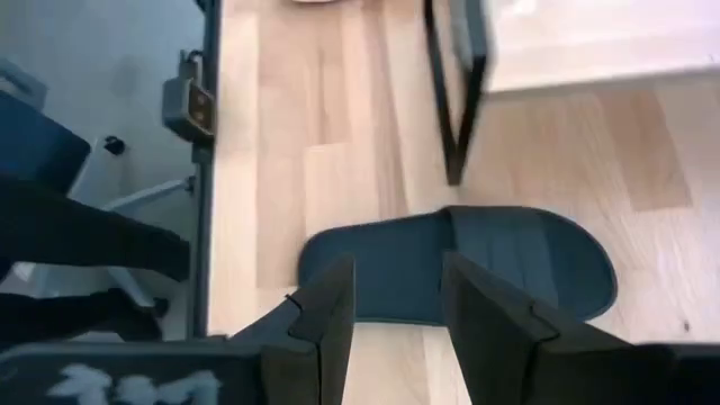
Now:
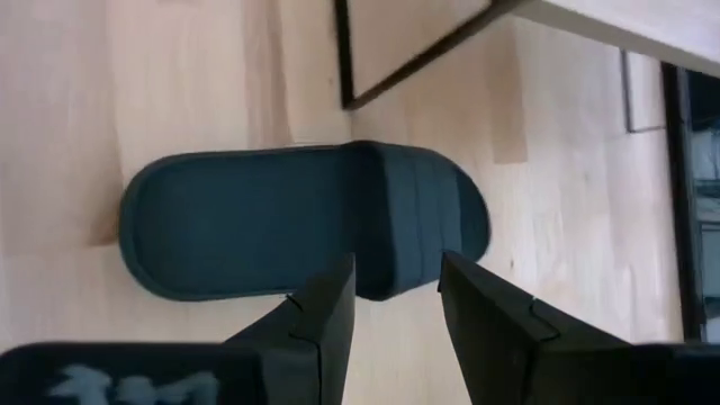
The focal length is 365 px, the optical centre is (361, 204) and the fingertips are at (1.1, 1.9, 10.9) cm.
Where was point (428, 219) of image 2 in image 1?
[502, 262]
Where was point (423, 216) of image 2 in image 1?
[495, 260]
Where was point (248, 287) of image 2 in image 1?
[368, 314]
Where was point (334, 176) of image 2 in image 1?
[430, 234]
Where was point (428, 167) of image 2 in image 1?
[504, 220]
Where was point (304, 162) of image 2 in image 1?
[410, 226]
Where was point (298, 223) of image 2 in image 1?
[405, 270]
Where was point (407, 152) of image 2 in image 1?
[483, 210]
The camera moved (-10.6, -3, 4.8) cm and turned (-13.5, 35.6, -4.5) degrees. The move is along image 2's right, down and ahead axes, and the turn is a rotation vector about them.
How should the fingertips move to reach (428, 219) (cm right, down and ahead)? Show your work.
Match in image 1: (502, 262)
Lens distortion: small
With the camera's turn undone = (502, 262) rotated by (13.5, -35.6, 4.5) degrees = (264, 174)
Shift in x = 264 − 428 = -164 px
Pixels from centre = 264 − 361 = -97 px
Depth = (focal length × move right − pixels from centre × move ahead) / shift = (365 × (-10.6) − (-97) × 4.8) / (-164) = (-3869 − (-465.6)) / (-164) = -3403.4 / (-164) = 20.8 cm
Right of the camera = (x − centre x) × depth / focal length = (428 − 361) × 20.8 / 365 = 3.8 cm
Down from the camera = (y − centre y) × depth / focal length = (219 − 204) × 20.8 / 365 = 0.9 cm
Offset = (right, down, depth) − fingertips = (3.8, 0.9, 20.8) − (1.1, 1.9, 10.9) = (2.7, -1.0, 9.9) cm
Is that point where the fingertips would close? no
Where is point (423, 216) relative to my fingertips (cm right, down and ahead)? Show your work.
Match in image 1: (495, 260)
Lens distortion: small
With the camera's turn undone = (495, 260) rotated by (13.5, -35.6, 4.5) degrees = (258, 171)
Shift in x = 258 − 423 = -165 px
Pixels from centre = 258 − 361 = -103 px
Depth = (focal length × move right − pixels from centre × move ahead) / shift = (365 × (-10.6) − (-103) × 4.8) / (-165) = (-3869 − (-494.4)) / (-165) = -3374.6 / (-165) = 20.5 cm
Right of the camera = (x − centre x) × depth / focal length = (423 − 361) × 20.5 / 365 = 3.5 cm
Down from the camera = (y − centre y) × depth / focal length = (216 − 204) × 20.5 / 365 = 0.7 cm
Offset = (right, down, depth) − fingertips = (3.5, 0.7, 20.5) − (1.1, 1.9, 10.9) = (2.4, -1.2, 9.6) cm
Is that point where the fingertips would close? no
